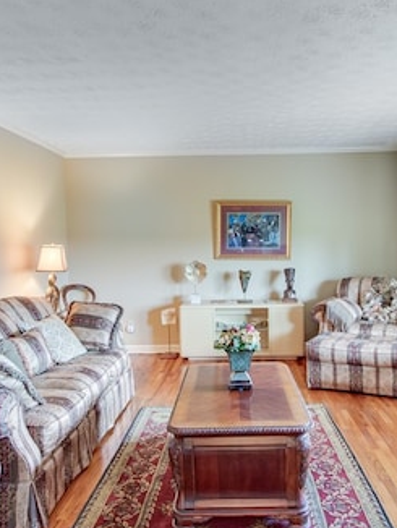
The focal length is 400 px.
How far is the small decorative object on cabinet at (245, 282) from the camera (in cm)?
466.0
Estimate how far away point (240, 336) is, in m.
2.30
